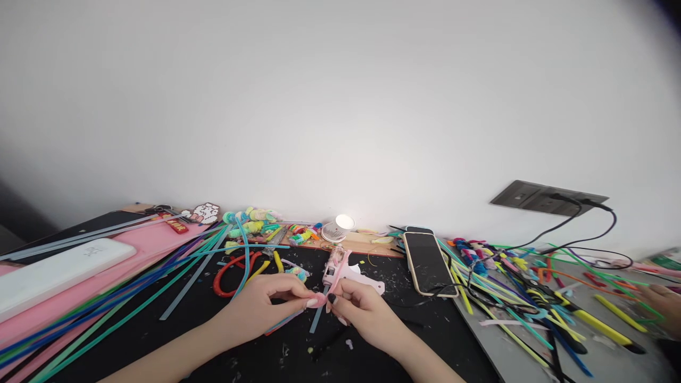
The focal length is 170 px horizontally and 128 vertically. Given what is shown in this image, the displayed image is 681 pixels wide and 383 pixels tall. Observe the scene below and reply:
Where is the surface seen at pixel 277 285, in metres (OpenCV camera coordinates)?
(-0.079, 0.157, 0.211)

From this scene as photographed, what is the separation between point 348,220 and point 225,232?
0.27 metres

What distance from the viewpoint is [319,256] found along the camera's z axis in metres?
0.37

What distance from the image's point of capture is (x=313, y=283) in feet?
1.00

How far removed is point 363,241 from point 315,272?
165mm

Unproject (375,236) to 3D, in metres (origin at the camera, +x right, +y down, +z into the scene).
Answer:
(0.098, 0.168, 0.475)

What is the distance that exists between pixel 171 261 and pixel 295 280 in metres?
0.22

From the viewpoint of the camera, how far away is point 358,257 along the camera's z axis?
39.0 centimetres

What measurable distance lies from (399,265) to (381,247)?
65 mm

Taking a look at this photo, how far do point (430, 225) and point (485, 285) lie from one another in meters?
0.20

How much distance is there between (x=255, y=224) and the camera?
39.3 centimetres

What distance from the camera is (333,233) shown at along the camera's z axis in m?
0.39

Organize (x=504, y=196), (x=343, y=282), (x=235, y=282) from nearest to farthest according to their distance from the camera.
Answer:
(x=343, y=282) → (x=235, y=282) → (x=504, y=196)

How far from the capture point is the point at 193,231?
14.23 inches

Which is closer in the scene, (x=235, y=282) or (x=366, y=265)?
(x=235, y=282)

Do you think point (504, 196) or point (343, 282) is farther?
point (504, 196)

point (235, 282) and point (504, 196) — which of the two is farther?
point (504, 196)

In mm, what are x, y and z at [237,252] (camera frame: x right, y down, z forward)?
(-204, 161, 334)

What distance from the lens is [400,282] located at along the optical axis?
0.35m

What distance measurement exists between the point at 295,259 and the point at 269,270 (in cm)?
5.4

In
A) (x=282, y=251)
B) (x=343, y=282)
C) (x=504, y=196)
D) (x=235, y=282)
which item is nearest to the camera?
(x=343, y=282)

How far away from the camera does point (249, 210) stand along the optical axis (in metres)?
0.40

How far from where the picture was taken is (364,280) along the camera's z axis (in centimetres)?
30.7
